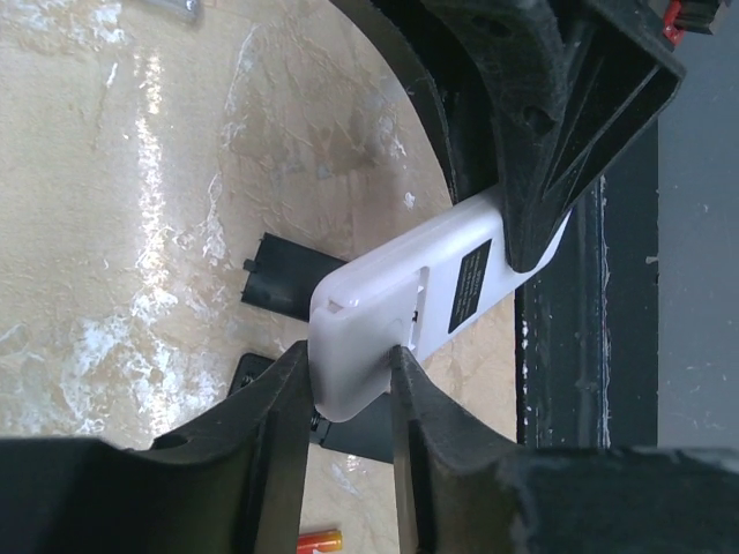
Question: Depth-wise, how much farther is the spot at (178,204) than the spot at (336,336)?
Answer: 10.9 cm

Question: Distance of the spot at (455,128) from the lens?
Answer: 13.7 cm

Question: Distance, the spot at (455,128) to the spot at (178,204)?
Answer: 15.5 cm

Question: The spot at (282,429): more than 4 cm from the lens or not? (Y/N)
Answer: Y

